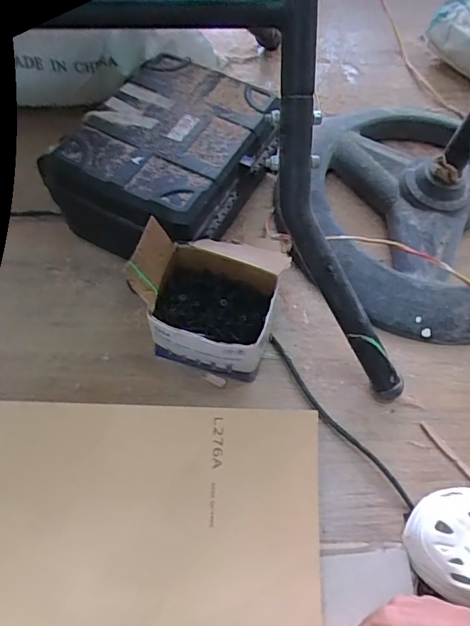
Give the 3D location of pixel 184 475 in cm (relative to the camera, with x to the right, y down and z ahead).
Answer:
(-5.0, 15.8, 47.4)

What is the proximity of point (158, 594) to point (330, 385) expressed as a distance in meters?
0.286

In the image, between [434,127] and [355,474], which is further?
[434,127]

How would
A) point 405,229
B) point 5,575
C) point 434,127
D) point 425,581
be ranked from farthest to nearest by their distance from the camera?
point 434,127
point 405,229
point 425,581
point 5,575

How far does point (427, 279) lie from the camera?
0.610m

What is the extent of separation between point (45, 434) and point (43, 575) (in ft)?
0.404

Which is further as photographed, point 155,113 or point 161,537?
point 155,113

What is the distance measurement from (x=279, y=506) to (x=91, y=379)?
25.3 centimetres

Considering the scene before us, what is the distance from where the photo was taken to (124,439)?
0.471 m

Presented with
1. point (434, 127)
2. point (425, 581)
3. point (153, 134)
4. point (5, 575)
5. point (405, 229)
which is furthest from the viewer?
point (434, 127)

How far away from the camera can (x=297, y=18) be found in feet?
1.342

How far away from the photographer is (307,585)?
45.7 centimetres

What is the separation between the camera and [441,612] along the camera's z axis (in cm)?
38.7

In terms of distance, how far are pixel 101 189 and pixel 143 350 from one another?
192 millimetres

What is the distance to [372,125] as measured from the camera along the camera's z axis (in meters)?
0.757

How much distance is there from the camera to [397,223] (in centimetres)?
66.0

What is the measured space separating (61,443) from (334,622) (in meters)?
0.310

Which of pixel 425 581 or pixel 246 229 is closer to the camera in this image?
pixel 425 581

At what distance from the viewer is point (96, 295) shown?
0.612 m

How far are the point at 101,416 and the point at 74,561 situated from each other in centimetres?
13.0

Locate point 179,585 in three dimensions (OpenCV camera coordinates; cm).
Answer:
(-5.0, 24.9, 44.5)

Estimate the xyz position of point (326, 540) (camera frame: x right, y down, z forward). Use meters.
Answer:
(0.093, 0.232, 0.496)

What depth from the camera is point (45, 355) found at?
577 mm
